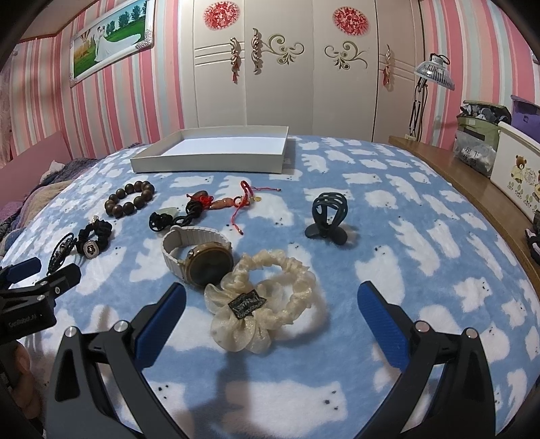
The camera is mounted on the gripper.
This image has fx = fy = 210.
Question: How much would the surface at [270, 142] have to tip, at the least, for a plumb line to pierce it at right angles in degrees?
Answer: 2

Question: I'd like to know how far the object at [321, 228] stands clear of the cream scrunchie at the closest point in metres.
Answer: 0.059

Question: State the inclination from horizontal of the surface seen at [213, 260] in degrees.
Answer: 77

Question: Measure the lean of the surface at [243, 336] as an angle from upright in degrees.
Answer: 74

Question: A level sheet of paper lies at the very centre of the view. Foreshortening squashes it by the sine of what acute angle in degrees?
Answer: 37

